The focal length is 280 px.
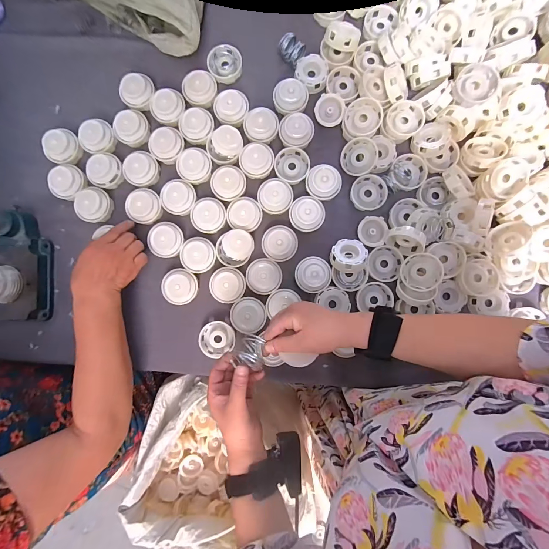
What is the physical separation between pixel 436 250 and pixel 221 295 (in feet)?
1.193

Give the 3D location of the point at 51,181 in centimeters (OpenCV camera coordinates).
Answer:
(-38.5, -16.1, 48.6)

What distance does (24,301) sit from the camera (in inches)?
18.55

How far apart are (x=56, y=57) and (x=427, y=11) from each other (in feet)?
2.160

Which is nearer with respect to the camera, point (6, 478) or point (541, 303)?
point (6, 478)

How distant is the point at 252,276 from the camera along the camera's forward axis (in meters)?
0.462

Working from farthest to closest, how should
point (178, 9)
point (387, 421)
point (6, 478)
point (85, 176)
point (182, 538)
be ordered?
point (182, 538) → point (85, 176) → point (178, 9) → point (6, 478) → point (387, 421)

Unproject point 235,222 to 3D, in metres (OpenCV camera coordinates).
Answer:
(-0.066, -0.087, 0.474)

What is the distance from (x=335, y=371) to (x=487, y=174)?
404 mm

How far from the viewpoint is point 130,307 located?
1.615 ft

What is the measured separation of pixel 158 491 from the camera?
2.119 ft

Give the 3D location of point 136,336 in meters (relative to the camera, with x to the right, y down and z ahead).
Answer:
(-0.243, 0.110, 0.494)

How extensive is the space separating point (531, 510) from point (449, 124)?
1.662ft

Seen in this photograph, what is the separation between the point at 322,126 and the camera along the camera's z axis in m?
0.500

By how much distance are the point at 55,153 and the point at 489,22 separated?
0.761m

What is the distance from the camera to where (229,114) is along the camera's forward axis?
490 millimetres

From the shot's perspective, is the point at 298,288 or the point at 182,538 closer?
the point at 298,288

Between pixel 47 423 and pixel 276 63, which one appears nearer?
pixel 47 423

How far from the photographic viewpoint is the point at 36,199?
51.5 centimetres

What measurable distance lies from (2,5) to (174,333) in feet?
2.307

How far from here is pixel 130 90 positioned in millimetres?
487

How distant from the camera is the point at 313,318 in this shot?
0.323 meters

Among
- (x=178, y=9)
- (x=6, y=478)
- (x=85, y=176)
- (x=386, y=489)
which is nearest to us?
(x=386, y=489)
